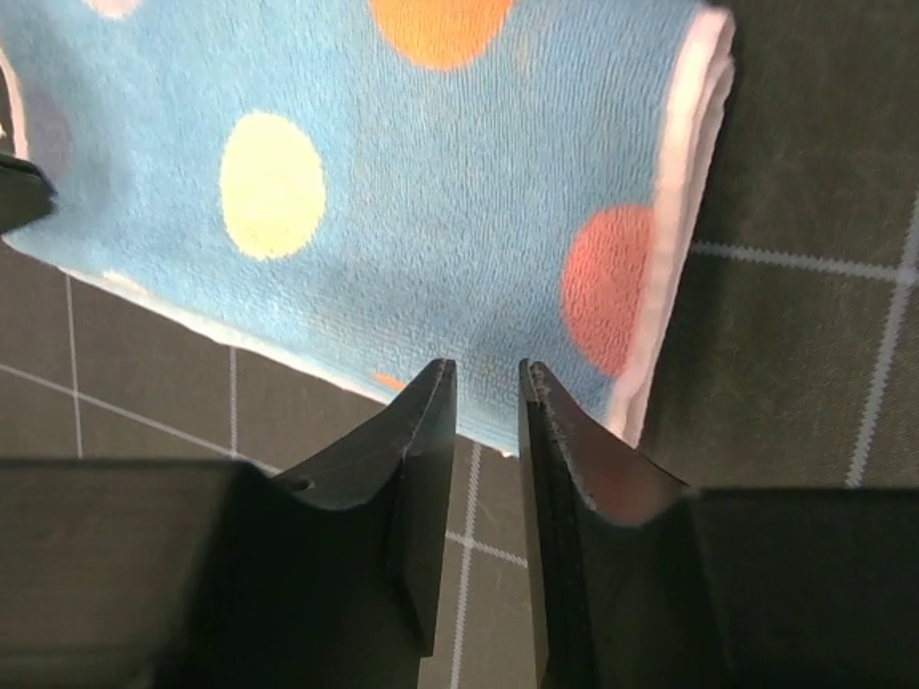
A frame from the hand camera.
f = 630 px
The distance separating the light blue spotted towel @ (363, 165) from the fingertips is 7.5 centimetres.
